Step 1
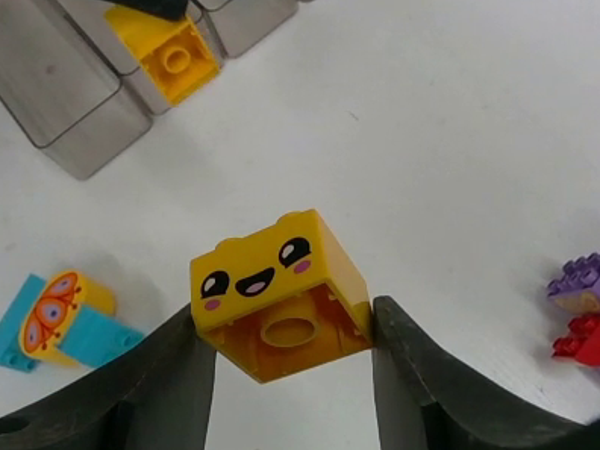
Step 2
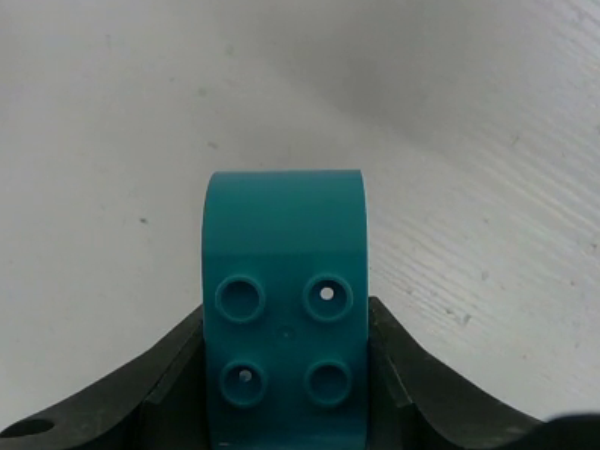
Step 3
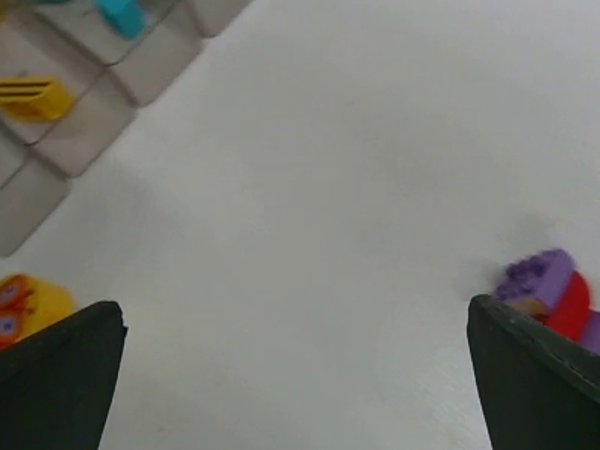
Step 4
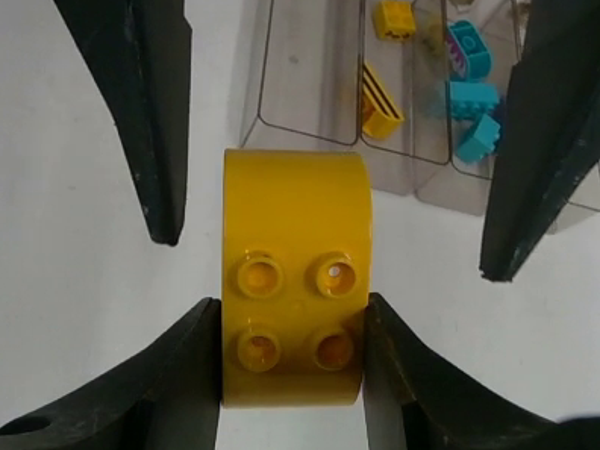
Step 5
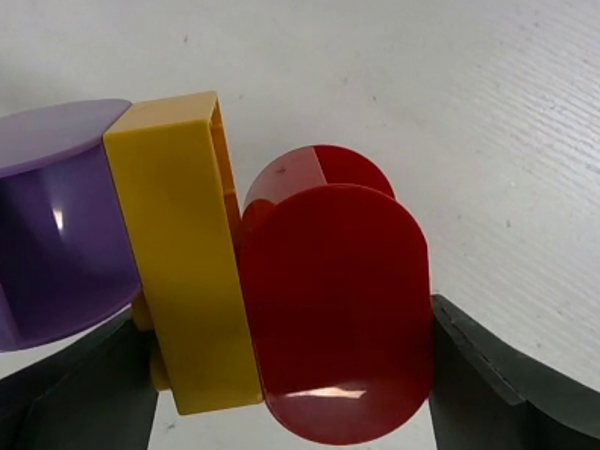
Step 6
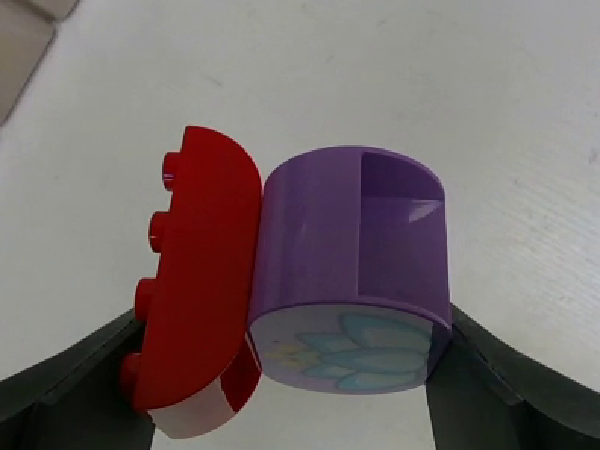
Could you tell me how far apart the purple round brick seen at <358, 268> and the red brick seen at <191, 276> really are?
3.3 centimetres
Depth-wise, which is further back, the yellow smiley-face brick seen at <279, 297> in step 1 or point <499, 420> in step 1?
The yellow smiley-face brick seen at <279, 297> in step 1
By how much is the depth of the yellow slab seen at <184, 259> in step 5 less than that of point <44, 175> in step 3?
32.1 centimetres
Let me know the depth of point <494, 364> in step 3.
12.5 centimetres
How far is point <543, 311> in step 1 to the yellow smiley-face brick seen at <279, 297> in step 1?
32.1 centimetres
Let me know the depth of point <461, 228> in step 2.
21.0 centimetres
